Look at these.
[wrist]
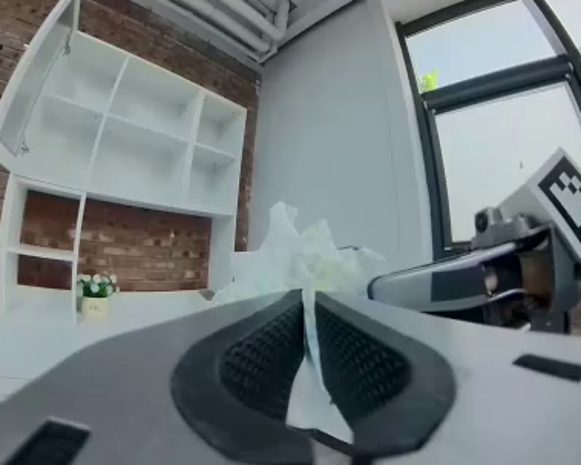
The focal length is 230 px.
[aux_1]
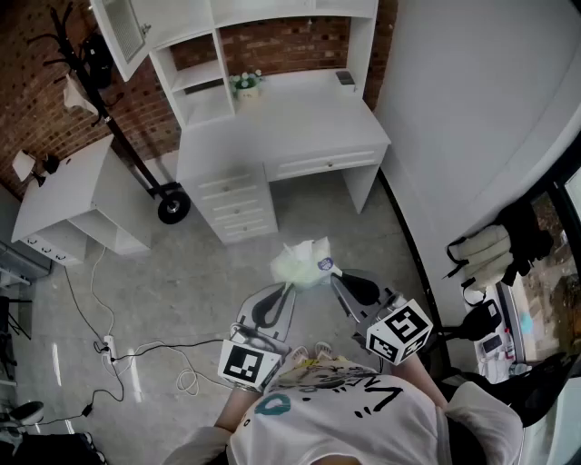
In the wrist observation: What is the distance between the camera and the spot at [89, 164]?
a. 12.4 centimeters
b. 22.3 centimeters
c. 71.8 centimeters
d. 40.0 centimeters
c
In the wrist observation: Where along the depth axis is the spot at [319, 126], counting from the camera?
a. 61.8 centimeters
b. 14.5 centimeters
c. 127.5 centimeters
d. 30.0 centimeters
c
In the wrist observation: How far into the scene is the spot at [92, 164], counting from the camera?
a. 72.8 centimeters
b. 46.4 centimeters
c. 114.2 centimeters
a
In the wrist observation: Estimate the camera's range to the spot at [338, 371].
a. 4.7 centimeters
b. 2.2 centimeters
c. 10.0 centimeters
c
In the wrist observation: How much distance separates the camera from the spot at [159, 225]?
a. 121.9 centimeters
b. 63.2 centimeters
a
